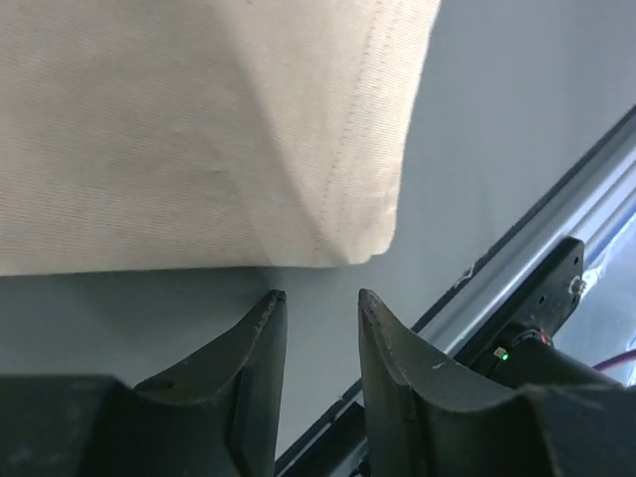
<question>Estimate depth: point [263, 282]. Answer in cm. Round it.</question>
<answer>Its depth is about 15cm.</answer>
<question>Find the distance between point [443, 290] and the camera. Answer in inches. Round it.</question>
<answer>Around 9in.</answer>
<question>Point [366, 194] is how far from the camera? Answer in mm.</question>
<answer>It's about 155mm away.</answer>
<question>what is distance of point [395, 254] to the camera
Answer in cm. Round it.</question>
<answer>Around 19cm.</answer>
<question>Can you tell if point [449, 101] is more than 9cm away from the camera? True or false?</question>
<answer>true</answer>
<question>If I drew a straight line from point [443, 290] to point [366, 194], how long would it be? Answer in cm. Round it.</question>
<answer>Somewhere around 9cm.</answer>
